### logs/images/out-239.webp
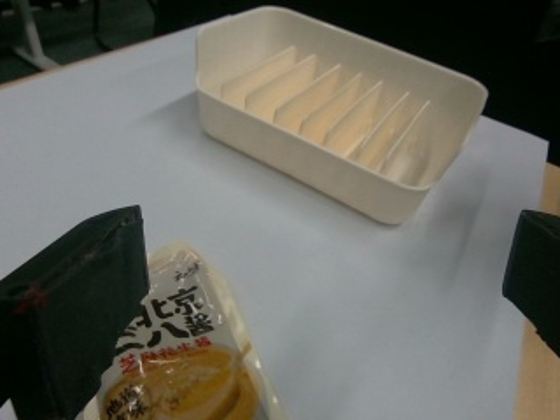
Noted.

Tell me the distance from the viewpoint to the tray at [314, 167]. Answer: about 31.0 cm
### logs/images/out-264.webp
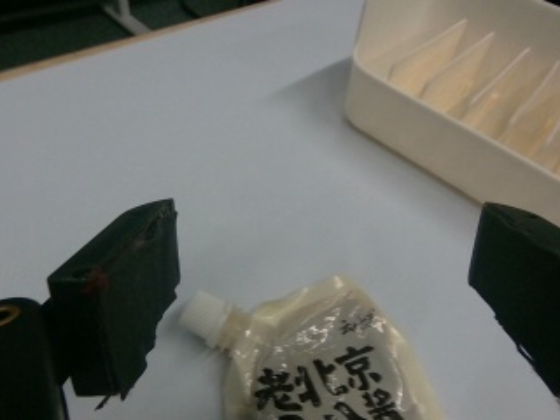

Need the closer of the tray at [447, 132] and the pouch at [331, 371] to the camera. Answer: the pouch
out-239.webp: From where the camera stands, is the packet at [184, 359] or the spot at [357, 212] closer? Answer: the packet at [184, 359]
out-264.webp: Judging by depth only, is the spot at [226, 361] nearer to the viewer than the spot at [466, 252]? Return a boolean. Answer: true
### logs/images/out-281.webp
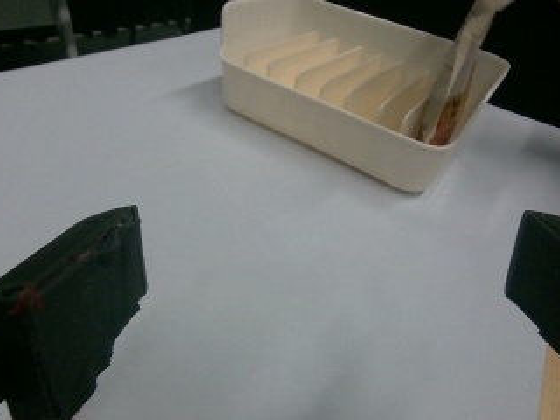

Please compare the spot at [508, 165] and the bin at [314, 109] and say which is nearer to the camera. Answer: the bin at [314, 109]
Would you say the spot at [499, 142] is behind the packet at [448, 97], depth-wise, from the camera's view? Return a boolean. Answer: true
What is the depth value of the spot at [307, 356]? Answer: about 19.0 cm
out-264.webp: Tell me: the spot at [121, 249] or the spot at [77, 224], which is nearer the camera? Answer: the spot at [121, 249]
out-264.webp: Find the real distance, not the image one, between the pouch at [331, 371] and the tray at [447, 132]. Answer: about 16.0 cm
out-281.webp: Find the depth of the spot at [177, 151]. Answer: about 31.2 cm
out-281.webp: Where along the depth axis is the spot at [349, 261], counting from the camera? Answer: about 24.3 cm
